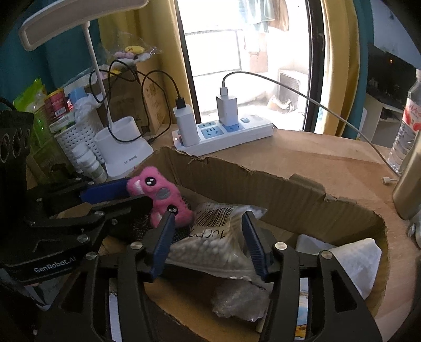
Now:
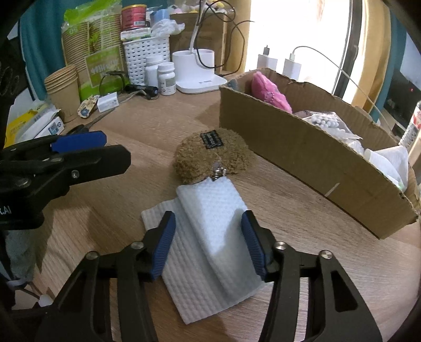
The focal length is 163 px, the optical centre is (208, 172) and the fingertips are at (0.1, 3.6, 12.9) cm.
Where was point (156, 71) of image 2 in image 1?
[84, 164]
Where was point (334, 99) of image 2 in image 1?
[251, 173]
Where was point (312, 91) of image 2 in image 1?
[220, 166]
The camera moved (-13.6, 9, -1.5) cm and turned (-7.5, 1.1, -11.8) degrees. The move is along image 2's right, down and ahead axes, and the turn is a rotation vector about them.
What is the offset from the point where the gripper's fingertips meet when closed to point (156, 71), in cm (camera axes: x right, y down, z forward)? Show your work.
In image 1: (84, 164)
Lens distortion: too large to triangulate
Estimated depth ~ 24.9 cm
Right of the camera ~ -9.5 cm
Down from the camera ~ -18.6 cm
From the fingertips = (right, down, depth) - fingertips = (-9.5, -18.6, 24.9) - (0.1, 3.6, 12.9) = (-9.6, -22.2, 12.0) cm
Would the fingertips close on that exact spot? no
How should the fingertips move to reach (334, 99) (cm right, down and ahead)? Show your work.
In image 1: (251, 173)
Lens distortion: too large to triangulate
Estimated depth ~ 15.6 cm
Right of the camera ~ 17.3 cm
Down from the camera ~ -10.0 cm
From the fingertips = (right, down, depth) - fingertips = (17.3, -10.0, 15.6) - (0.1, 3.6, 12.9) = (17.2, -13.6, 2.7) cm
Would the fingertips close on that exact spot? no
